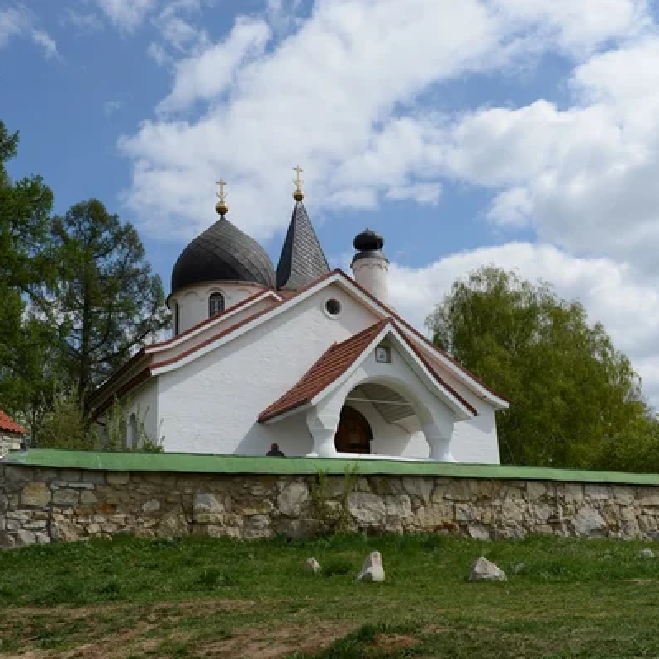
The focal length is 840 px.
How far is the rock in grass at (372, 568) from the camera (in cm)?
803.1
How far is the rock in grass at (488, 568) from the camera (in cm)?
790.0
